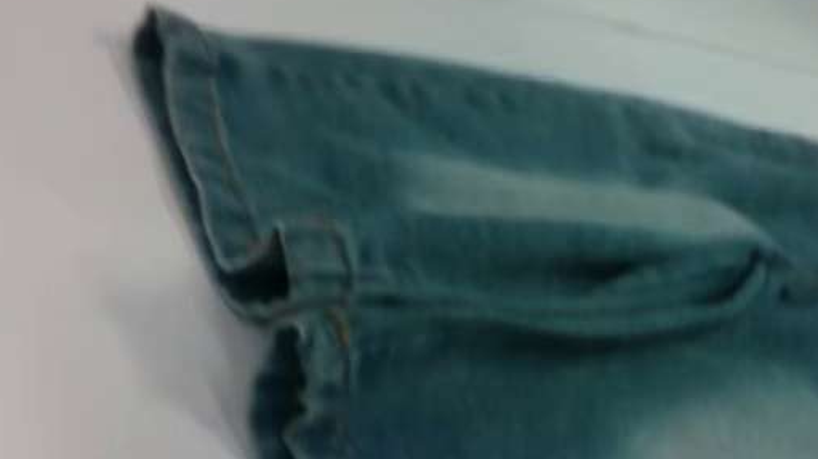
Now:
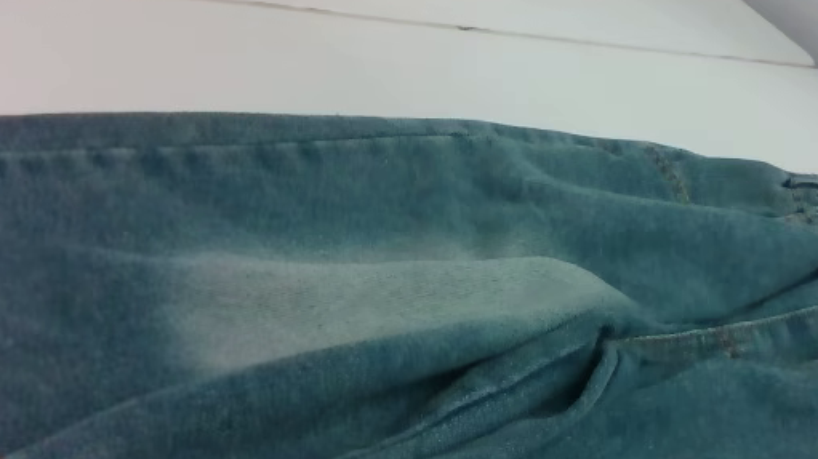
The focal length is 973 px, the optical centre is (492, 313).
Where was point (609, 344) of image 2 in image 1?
[759, 265]
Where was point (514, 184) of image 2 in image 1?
[676, 147]
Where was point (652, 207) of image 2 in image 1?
[799, 174]
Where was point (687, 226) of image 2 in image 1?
out of view
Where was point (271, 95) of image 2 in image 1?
[475, 58]
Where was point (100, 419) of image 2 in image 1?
[385, 215]
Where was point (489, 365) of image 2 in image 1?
[656, 264]
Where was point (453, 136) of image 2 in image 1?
[624, 106]
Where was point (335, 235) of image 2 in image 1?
[526, 163]
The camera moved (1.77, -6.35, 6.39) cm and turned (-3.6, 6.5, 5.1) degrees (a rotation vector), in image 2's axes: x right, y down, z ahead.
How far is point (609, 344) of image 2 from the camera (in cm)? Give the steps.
In image 1: (759, 265)
Lens distortion: small
Corrected for the turn = (759, 265) rotated by (3.6, -6.5, -5.1) degrees = (637, 187)
Shift in y = 187 − 344 = -157 px
Pixels from centre = 187 − 313 = -126 px
Depth = (focal length × move down − pixels from centre × move ahead) / shift = (973 × (-6.35) − (-126) × 6.39) / (-157) = (-6178.55 − (-805.14)) / (-157) = -5373.41 / (-157) = 34.2 cm
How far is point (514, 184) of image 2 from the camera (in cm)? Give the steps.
In image 1: (676, 147)
Lens distortion: small
Corrected for the turn = (676, 147) rotated by (3.6, -6.5, -5.1) degrees = (547, 75)
Shift in y = 75 − 184 = -109 px
Pixels from centre = 75 − 313 = -238 px
Depth = (focal length × move down − pixels from centre × move ahead) / shift = (973 × (-6.35) − (-238) × 6.39) / (-109) = (-6178.55 − (-1520.82)) / (-109) = -4657.73 / (-109) = 42.7 cm
